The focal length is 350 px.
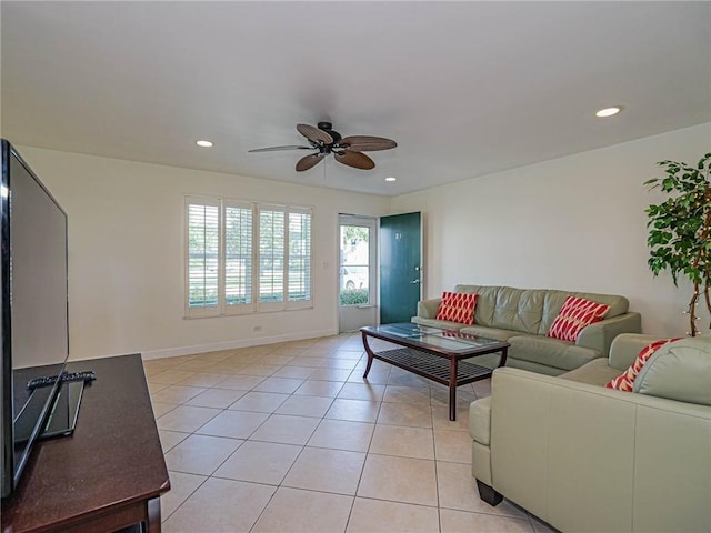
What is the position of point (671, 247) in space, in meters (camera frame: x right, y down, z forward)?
(2.57, -0.16, 2.87)

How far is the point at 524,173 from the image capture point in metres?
4.32

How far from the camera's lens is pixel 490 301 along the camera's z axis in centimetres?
436

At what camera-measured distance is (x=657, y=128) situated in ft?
10.1

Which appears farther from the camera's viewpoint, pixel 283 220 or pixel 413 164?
pixel 283 220

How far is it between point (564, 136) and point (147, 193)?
14.9ft

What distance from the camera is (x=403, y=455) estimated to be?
2.17 meters

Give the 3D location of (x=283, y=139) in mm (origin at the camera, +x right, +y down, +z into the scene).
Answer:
(-680, -1207, 3348)

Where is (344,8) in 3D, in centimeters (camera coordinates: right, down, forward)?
(-5, -120, 163)

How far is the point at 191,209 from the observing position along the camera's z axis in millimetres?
4504

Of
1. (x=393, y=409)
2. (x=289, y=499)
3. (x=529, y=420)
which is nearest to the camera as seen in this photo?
(x=529, y=420)

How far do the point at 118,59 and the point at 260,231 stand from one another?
306 centimetres

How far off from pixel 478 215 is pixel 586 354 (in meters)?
2.42

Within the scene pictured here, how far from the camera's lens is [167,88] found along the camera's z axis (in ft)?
7.84

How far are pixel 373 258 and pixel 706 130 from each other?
447cm

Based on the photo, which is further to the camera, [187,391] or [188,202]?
[188,202]

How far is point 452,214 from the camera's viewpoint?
17.2 feet

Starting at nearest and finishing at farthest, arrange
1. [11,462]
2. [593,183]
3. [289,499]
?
[11,462] → [289,499] → [593,183]

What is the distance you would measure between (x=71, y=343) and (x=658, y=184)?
238 inches

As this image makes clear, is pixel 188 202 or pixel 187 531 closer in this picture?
pixel 187 531

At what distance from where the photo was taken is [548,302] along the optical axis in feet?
12.5

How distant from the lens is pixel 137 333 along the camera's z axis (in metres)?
4.17

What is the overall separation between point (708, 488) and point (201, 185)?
495 cm
